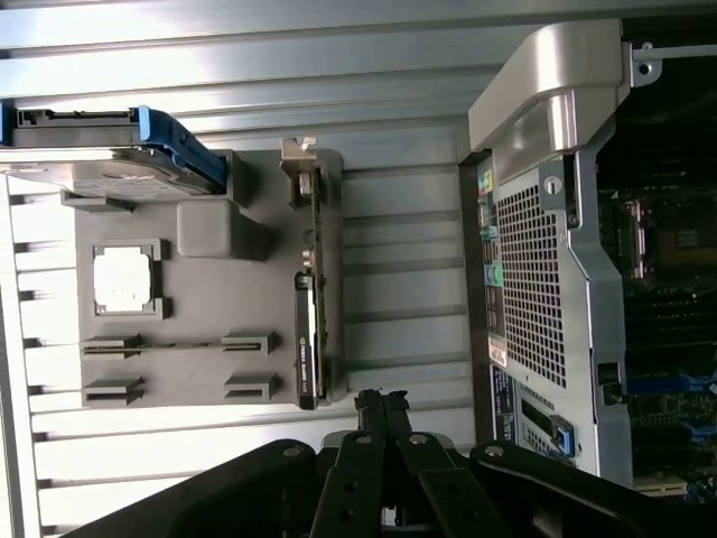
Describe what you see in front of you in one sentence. A gray holder with computer parts, including a hard drive and an expansion card, sits on a ridged metal surface beside an open computer case, with my black gripper at the bottom.
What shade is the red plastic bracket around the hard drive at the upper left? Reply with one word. Blue
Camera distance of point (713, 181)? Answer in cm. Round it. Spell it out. Thirty-five centimetres.
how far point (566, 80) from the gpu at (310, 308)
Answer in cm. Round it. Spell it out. Nineteen centimetres.
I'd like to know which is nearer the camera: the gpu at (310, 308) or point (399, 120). The gpu at (310, 308).
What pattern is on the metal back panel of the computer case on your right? It has a grid of small ventilation holes.
